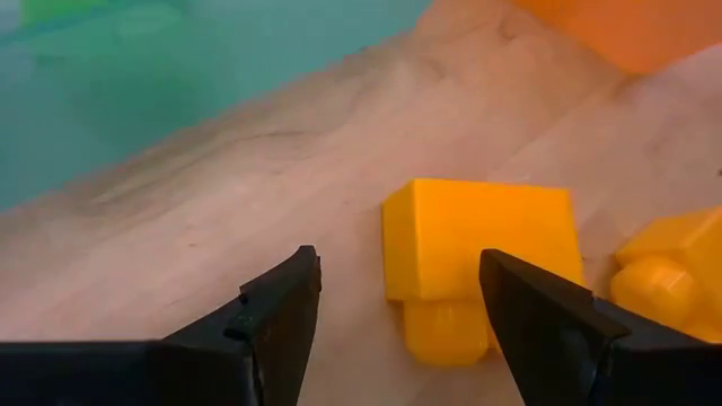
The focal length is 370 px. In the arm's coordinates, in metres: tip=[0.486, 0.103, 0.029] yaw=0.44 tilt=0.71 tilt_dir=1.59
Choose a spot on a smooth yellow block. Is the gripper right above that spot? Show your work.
Smooth yellow block: at (449, 218)
Where the gripper would land: (364, 279)
Gap right in the picture ~ 0.016 m
Gap up in the picture ~ 0.017 m
Picture right, in the arm's axes = (cos(yaw), sin(yaw)) = (cos(0.44), sin(0.44)) = (0.905, 0.426)
Picture up, in the arm's axes = (-sin(yaw), cos(yaw)) = (-0.426, 0.905)
Move = gap right * picture right + gap up * picture up = 0.016 * (0.905, 0.426) + 0.017 * (-0.426, 0.905) = (0.007, 0.022) m
New position = tip + move = (0.486, 0.103) + (0.007, 0.022) = (0.493, 0.125) m
Distance to move = sqrt(0.007**2 + 0.022**2) = 0.023 m
Lined up (within 0.02 m)? 0.023 >= 0.02, so no
